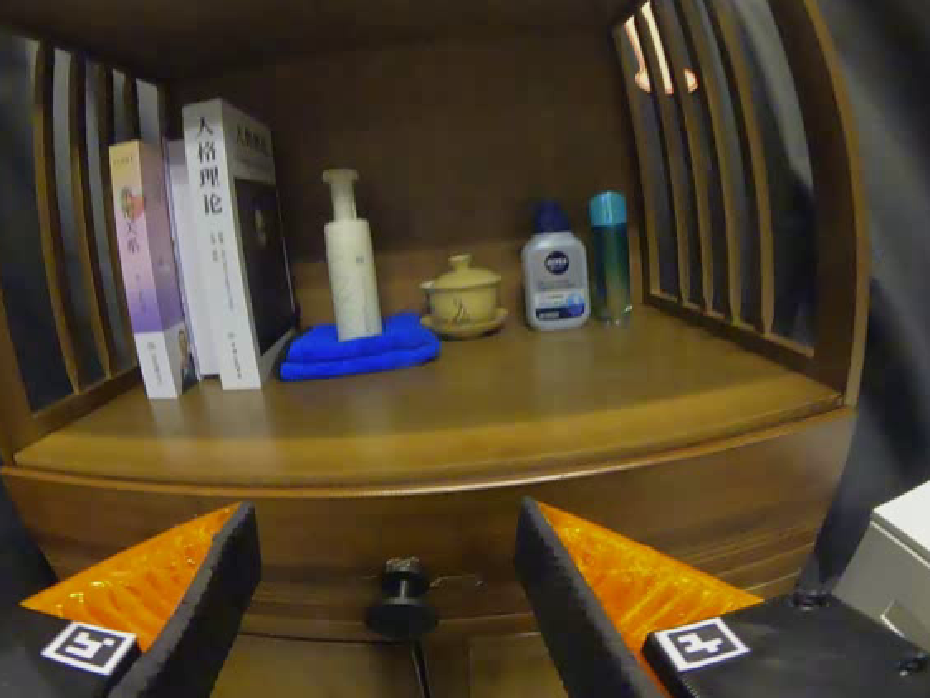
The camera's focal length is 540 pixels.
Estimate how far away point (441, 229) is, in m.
0.58
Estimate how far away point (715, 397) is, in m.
0.28
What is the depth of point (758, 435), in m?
0.24
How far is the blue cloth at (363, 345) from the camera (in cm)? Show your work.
Actual size ≈ 12.5 cm
Opposite edges: (285, 356), (435, 336)
Apparent size = √((435 - 285)² + (356 - 336)²) = 151 px
Depth = focal length × actual size / apparent size = 540 × 12.5 / 151 = 44.7 cm
